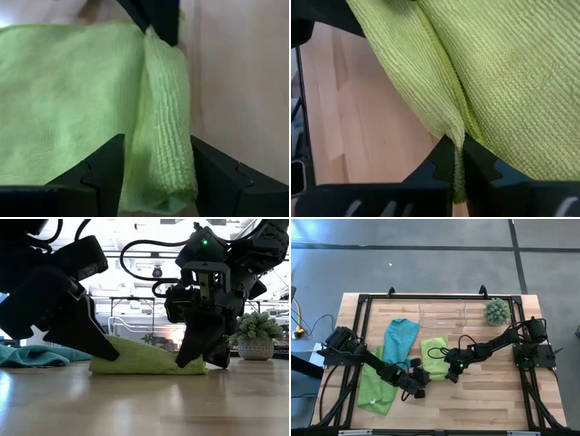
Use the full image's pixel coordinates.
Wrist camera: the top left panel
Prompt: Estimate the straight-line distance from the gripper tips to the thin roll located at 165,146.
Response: 12 millimetres

